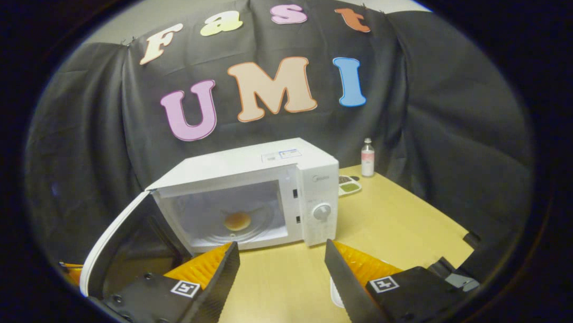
Q: I want to know how far the small round golden bun at (237, 221) is from the camera. (in centimetres)
A: 45.1 cm.
Q: Which one is more distant from the lens: the microwave at (257, 164) or the small bottle at (367, 158)?
A: The small bottle.
Q: Give me the range from the camera to pixel (265, 293). (in centimetres)
A: 24.8 cm.
Q: Please report the distance between the lens and the little tray at (348, 184). (in centimetres)
A: 66.0 cm.
